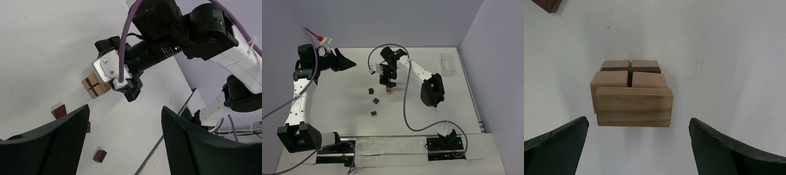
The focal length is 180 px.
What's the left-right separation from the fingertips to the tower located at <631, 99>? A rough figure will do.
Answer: left 4mm
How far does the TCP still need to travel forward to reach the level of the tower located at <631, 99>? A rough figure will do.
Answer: 5mm
